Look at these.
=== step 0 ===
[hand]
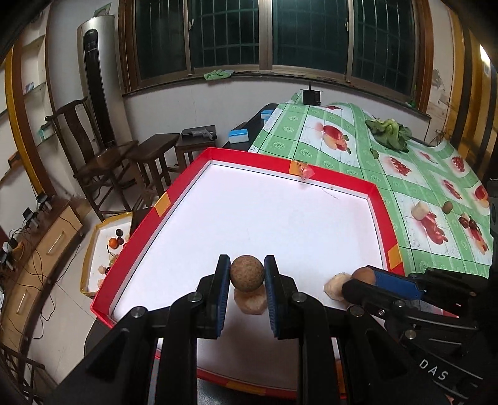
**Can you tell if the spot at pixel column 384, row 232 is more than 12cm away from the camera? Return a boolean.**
true

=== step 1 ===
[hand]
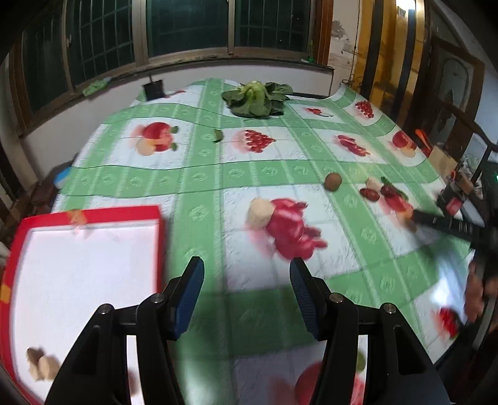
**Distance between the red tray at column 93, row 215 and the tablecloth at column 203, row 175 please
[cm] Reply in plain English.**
The distance is about 15.5cm.

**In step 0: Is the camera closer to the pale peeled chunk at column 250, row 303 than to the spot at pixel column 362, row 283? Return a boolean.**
false

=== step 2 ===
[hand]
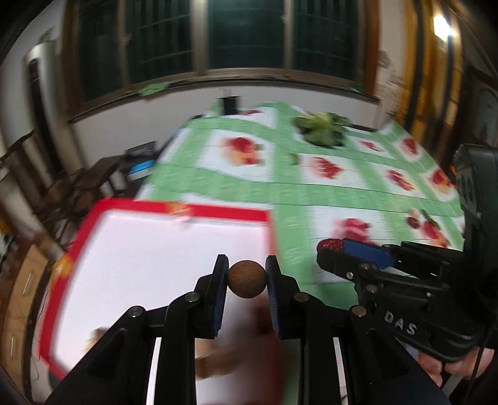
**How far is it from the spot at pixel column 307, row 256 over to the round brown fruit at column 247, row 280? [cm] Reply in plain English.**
About 14.3cm apart.

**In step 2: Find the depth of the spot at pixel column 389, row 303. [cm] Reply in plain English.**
It's roughly 7.4cm from the lens.

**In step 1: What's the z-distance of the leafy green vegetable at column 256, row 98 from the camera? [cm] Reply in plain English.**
Maybe 39.6cm.

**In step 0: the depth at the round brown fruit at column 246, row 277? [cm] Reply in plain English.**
The round brown fruit at column 246, row 277 sits about 10.2cm away.

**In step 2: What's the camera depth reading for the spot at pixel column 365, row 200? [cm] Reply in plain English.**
Close to 29.8cm.

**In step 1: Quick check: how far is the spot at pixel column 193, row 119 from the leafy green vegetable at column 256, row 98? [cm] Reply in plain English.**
I get 15.9cm.

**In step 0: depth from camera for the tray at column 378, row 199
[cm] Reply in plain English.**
About 21.4cm from the camera.

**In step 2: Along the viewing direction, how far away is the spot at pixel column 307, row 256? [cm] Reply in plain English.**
Looks like 22.1cm.

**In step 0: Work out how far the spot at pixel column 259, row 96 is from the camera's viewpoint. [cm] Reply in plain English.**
119.6cm from the camera.

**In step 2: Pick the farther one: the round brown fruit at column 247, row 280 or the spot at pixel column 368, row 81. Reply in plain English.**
Farther: the spot at pixel column 368, row 81

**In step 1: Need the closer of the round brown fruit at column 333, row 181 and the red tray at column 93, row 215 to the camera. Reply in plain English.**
Closer: the red tray

